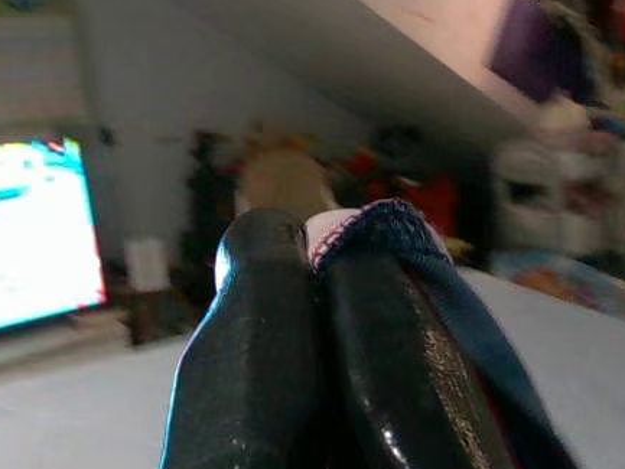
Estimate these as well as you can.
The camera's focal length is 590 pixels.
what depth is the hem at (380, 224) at 8.3 centimetres
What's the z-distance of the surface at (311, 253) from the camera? 8.2 centimetres
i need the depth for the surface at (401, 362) 6.2 centimetres
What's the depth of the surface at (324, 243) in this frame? 8.1 centimetres
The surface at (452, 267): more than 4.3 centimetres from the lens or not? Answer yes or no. yes
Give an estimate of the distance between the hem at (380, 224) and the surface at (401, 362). 2.6 centimetres
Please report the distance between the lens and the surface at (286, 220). 8.8 centimetres
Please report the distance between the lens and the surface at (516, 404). 8.0 centimetres
